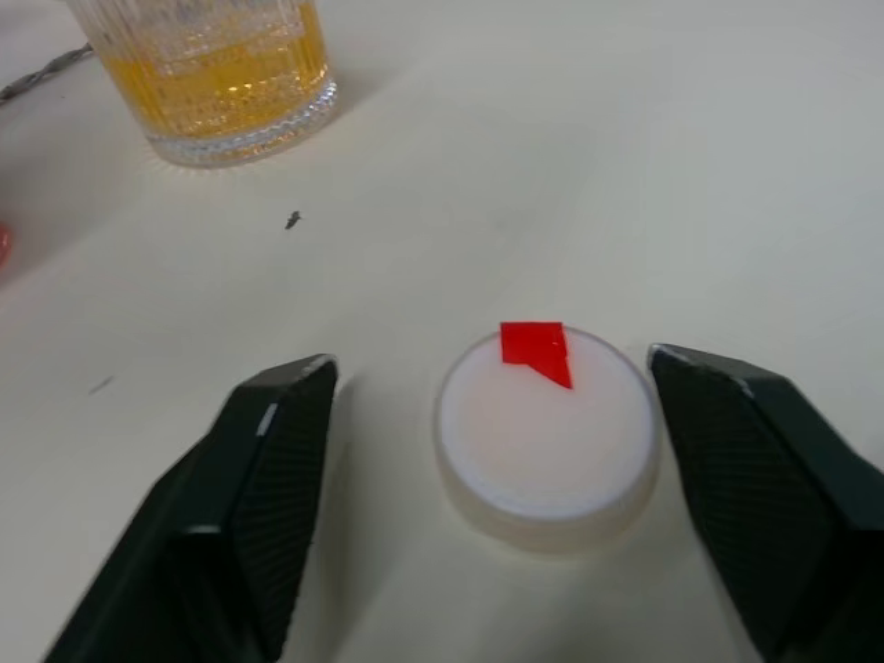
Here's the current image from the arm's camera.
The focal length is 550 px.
Tell me how wide the cap is. Measure in centimeters. Just the number. Answer: 3.7
From the camera, how far is the cap? Measure in centimeters. Just the number. Answer: 9.1
